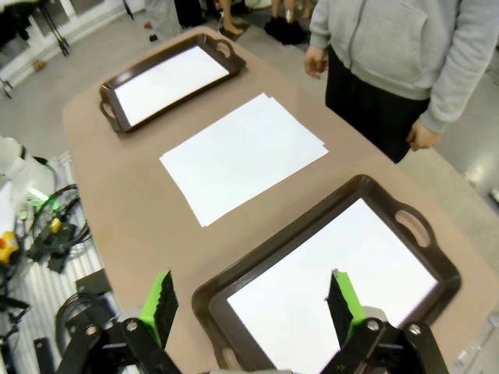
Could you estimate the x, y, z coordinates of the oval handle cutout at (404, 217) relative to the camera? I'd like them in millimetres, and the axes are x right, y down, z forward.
(279, 45, 457)
